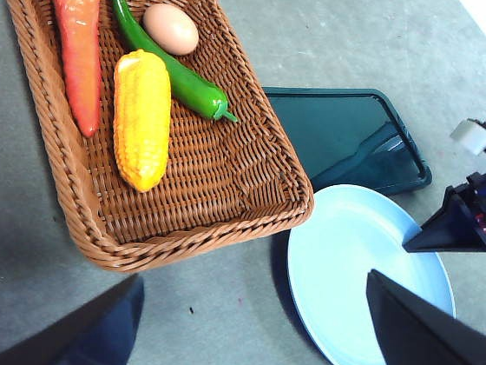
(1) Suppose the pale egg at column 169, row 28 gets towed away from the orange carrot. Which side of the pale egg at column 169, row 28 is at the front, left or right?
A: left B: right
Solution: B: right
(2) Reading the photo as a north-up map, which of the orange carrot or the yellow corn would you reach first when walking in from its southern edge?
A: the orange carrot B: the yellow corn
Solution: B: the yellow corn
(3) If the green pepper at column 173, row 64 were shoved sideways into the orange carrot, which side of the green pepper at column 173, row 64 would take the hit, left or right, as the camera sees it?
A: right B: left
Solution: B: left
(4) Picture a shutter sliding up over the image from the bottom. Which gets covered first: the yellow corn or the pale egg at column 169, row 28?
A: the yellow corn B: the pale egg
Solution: A: the yellow corn
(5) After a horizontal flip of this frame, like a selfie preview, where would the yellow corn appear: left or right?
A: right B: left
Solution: A: right
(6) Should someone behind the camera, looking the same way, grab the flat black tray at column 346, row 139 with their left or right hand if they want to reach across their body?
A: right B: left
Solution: B: left
